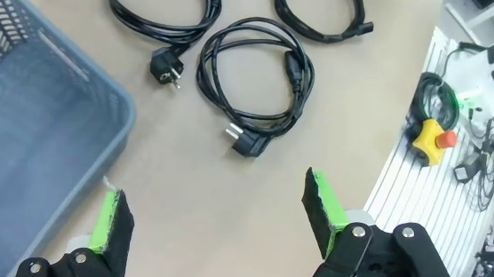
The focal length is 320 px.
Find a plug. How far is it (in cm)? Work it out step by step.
Pixel: (165, 67)
Edge pixels: (163, 84), (170, 48)
Apparent size = √((170 - 163)² + (84 - 48)²) = 37 px
Actual size ≈ 4.6 cm
Depth = focal length × actual size / apparent size = 320 × 4.6 / 37 = 39.8 cm
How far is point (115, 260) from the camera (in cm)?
10.5
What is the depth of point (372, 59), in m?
0.492
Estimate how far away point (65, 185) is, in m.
0.338
